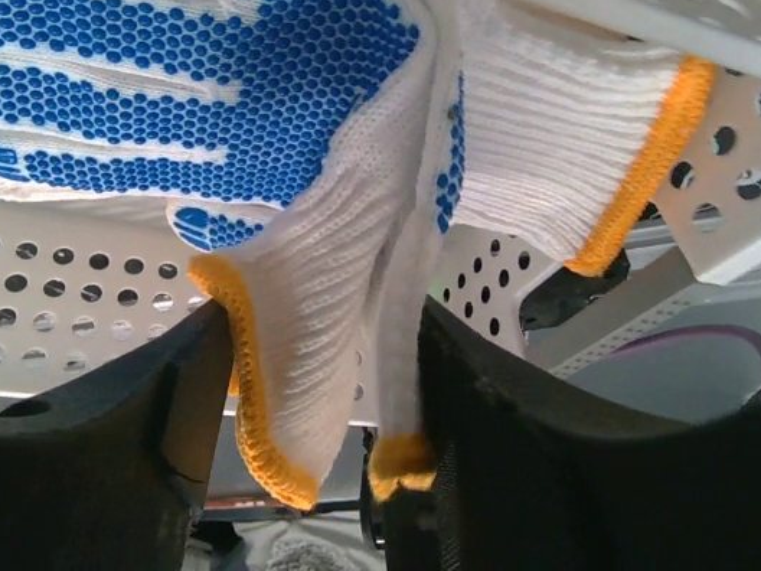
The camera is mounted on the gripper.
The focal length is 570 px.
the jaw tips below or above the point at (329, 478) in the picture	above
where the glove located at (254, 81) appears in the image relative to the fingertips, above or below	above
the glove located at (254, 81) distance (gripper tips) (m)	0.063
